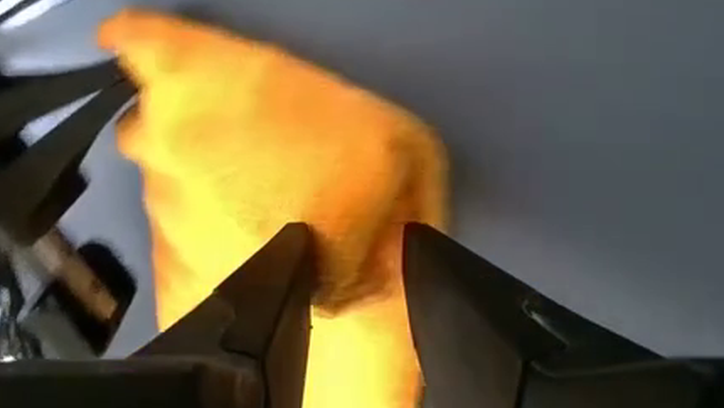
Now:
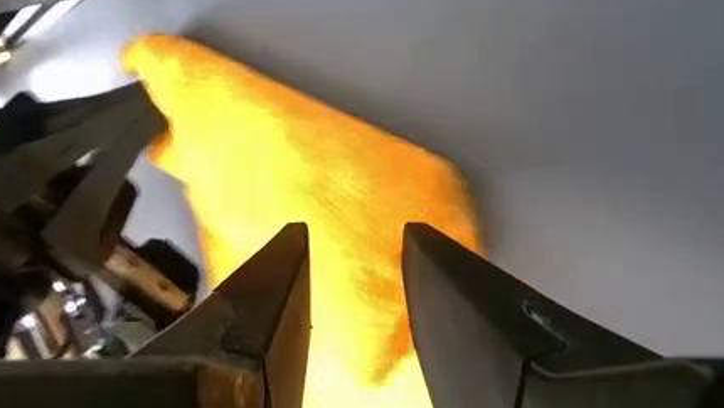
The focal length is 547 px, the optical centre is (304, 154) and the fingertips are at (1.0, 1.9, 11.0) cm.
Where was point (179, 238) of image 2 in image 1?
[123, 237]
